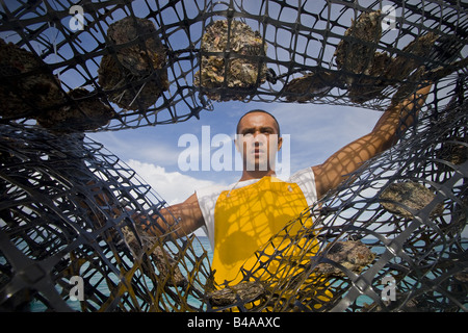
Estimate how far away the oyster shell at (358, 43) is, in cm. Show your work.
Edge pixels: (371, 11), (346, 85)
Actual span ≈ 15.4 cm
Span in the image = sqrt((371 - 346)^2 + (85 - 11)^2) = 78 px
Focal length ≈ 230 px
Distance from the camera = focal length * actual span / span in the image = 230 * 15.4 / 78 = 45.4 cm
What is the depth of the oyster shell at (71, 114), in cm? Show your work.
Edge pixels: (37, 118), (113, 118)
Actual span ≈ 15.0 cm
Span in the image = 113 - 37 = 76 px
Distance from the camera = focal length * actual span / span in the image = 230 * 15.0 / 76 = 45.4 cm
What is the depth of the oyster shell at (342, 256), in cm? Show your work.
Edge pixels: (316, 269), (372, 251)
Actual span ≈ 11.4 cm
Span in the image = sqrt((372 - 316)^2 + (269 - 251)^2) = 59 px
Distance from the camera = focal length * actual span / span in the image = 230 * 11.4 / 59 = 44.4 cm
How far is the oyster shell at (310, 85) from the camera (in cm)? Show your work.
Edge pixels: (284, 96), (337, 77)
Actual span ≈ 13.1 cm
Span in the image = sqrt((337 - 284)^2 + (96 - 77)^2) = 56 px
Distance from the camera = focal length * actual span / span in the image = 230 * 13.1 / 56 = 53.8 cm
